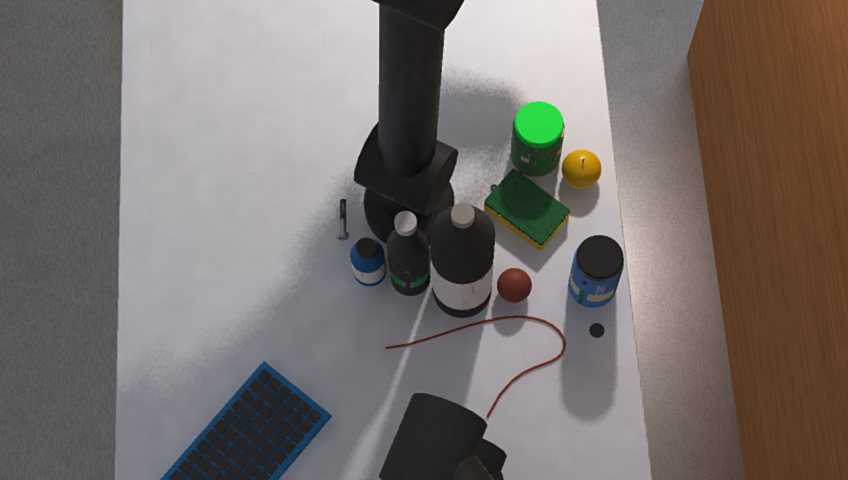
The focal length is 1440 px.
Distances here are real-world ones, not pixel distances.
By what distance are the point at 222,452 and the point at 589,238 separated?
60.6 cm

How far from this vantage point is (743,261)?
2.814 metres

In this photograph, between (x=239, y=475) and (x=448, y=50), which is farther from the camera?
(x=448, y=50)

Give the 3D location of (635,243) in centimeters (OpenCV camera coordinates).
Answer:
(45.6, 0.8, 310.7)

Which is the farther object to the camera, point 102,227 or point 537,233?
point 102,227

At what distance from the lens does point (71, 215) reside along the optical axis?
315.9cm

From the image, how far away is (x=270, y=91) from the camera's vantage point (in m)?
2.277

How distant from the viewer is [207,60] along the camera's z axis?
2.299 meters

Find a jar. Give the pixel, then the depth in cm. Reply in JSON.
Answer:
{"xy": [537, 138], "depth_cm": 210.9}

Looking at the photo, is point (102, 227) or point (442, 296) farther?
point (102, 227)

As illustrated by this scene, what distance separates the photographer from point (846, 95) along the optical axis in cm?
207.4

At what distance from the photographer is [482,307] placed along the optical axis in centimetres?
212.8

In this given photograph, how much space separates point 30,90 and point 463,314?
155.6cm

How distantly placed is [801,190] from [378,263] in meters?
0.739

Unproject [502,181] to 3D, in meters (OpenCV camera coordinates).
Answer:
(0.119, -0.088, 2.179)

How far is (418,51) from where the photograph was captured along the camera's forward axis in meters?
1.723

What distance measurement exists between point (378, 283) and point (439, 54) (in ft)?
1.635

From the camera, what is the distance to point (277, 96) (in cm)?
227.4
